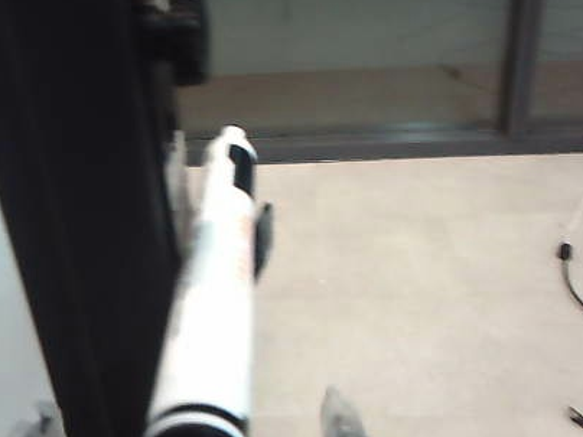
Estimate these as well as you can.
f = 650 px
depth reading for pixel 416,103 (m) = 1.8
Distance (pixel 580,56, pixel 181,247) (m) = 1.8
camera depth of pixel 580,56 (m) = 1.7
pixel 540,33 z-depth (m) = 1.7
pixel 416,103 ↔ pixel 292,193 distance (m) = 0.4
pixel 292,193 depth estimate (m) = 1.7
